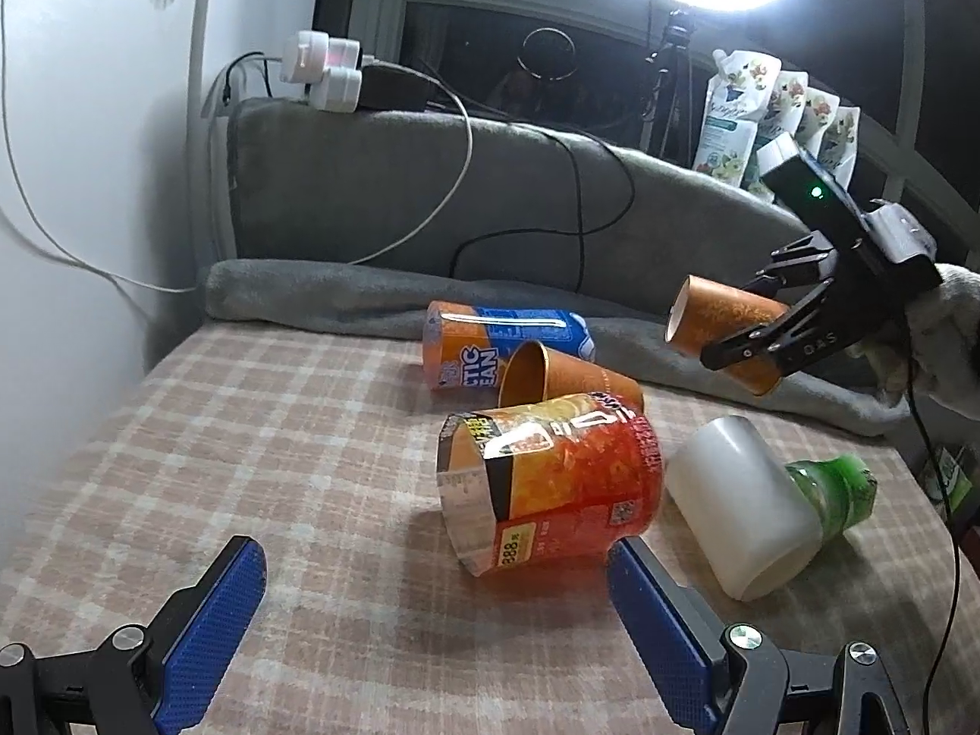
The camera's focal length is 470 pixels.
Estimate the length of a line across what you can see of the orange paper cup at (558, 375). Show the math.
Actual span: about 9.0 cm
Edge pixels: (504, 373), (632, 379)
Span in pixels = sqrt((632 - 504)^2 + (379 - 373)^2) = 128 px
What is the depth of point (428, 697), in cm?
17.2
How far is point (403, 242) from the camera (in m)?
0.414
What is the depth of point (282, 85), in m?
0.464
